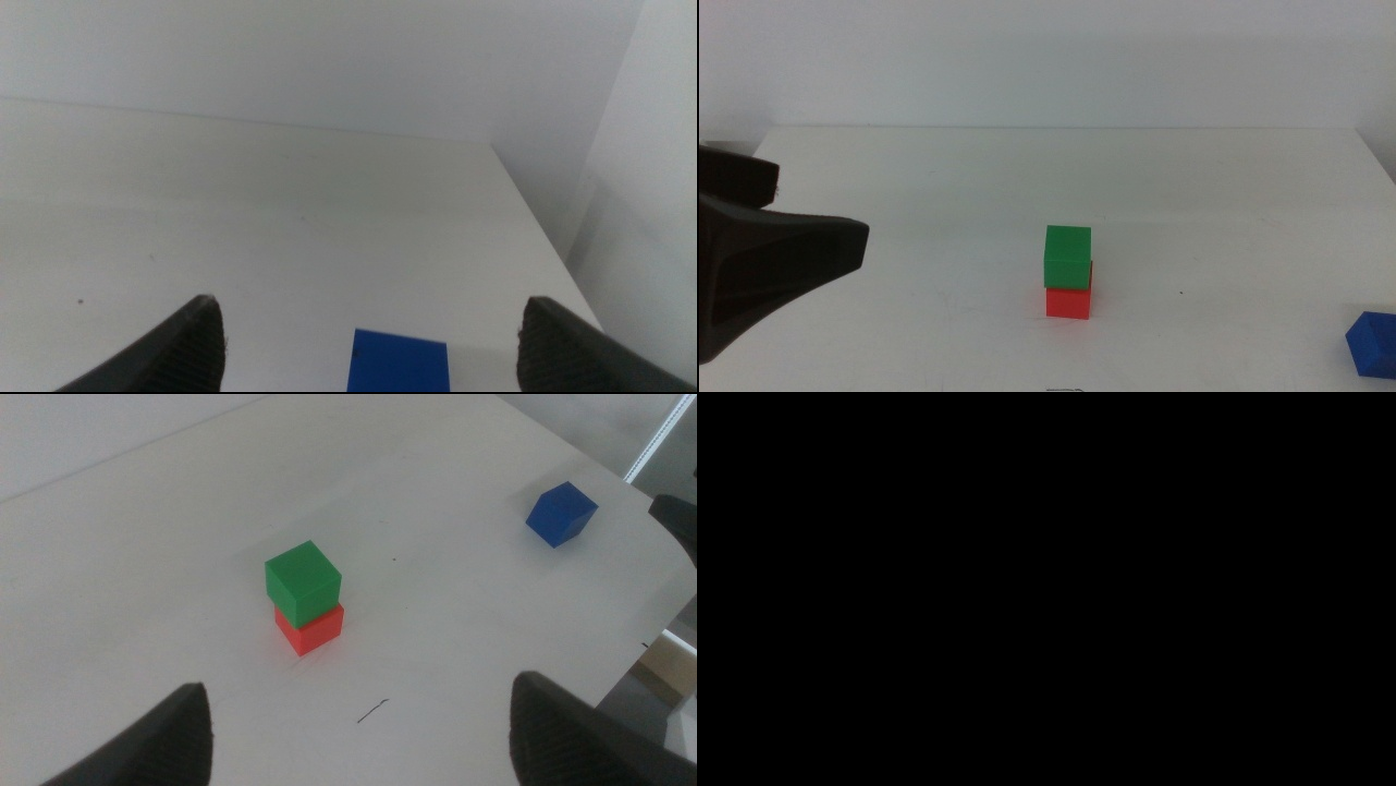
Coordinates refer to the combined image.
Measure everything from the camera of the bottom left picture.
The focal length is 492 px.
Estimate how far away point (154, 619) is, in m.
0.528
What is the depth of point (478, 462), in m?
0.729
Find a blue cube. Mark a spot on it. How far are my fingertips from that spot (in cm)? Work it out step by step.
Where the fingertips would meet: at (364, 718), depth ≈ 11.9 cm
Blue cube: at (561, 512), depth ≈ 59.7 cm
Ahead = object depth - fingertip depth = 59.7 - 11.9 = 47.8 cm
Right of the fingertips ≈ 25.3 cm
Down from the fingertips ≈ -12.5 cm
Straight-line distance = √(ahead² + right² + down²) = √(47.8² + 25.3² + (-12.5)²) = 55.5 cm
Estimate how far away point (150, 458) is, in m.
0.681
